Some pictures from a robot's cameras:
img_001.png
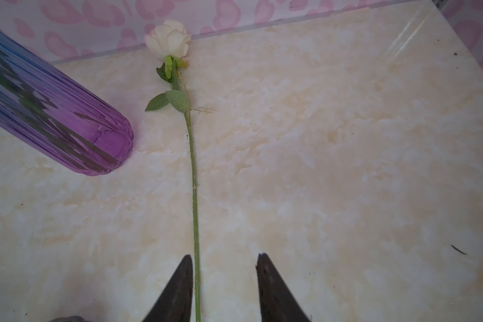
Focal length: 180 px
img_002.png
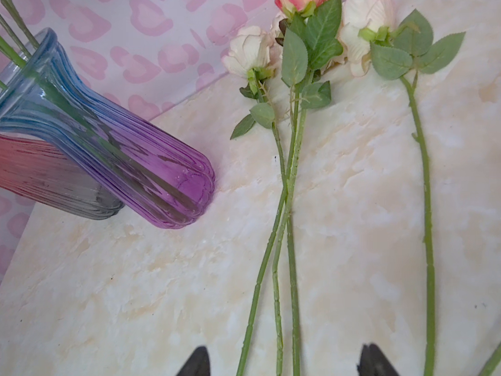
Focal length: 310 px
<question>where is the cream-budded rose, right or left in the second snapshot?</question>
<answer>right</answer>
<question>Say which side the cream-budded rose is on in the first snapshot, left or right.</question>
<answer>left</answer>
